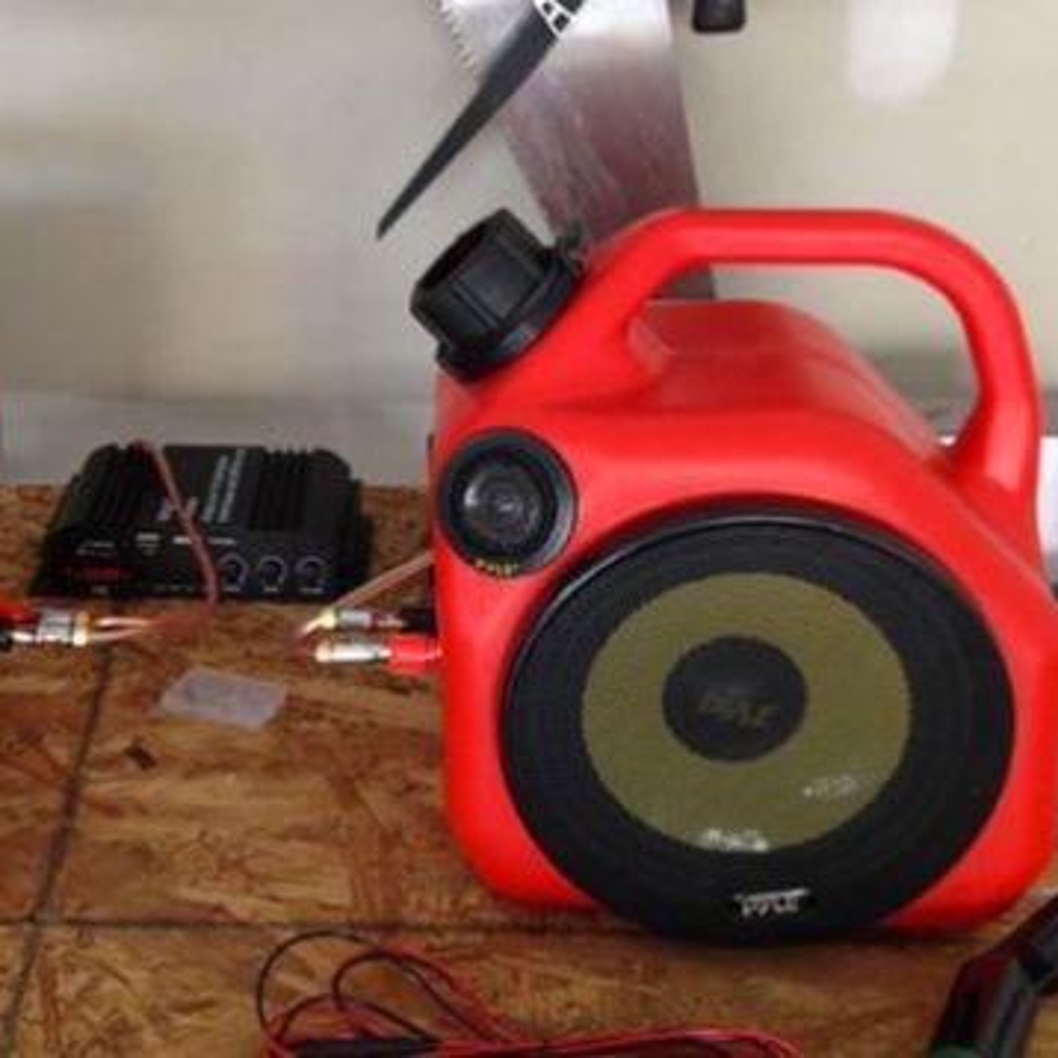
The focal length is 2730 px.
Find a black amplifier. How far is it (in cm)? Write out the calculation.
Location: (229, 509)
Opposite edges: (45, 536), (364, 521)
Span in pixels = √((364 - 45)² + (536 - 521)²) = 319 px
Physical span ≈ 14.1 cm
Distance = focal length × physical span / span in pixels = 2730 × 14.1 / 319 = 120.7 cm
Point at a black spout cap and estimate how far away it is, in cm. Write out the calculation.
Location: (495, 294)
Opposite edges: (438, 347), (574, 240)
Span in pixels = √((574 - 438)² + (347 - 240)²) = 173 px
Physical span ≈ 6.1 cm
Distance = focal length × physical span / span in pixels = 2730 × 6.1 / 173 = 96.3 cm
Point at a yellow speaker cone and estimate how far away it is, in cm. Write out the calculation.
Location: (746, 713)
Opposite edges: (583, 719), (911, 704)
Span in pixels = √((911 - 583)² + (719 - 704)²) = 328 px
Physical span ≈ 11.3 cm
Distance = focal length × physical span / span in pixels = 2730 × 11.3 / 328 = 94.1 cm
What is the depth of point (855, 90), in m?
1.265
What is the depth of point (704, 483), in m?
0.931
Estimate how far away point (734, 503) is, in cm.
92.2
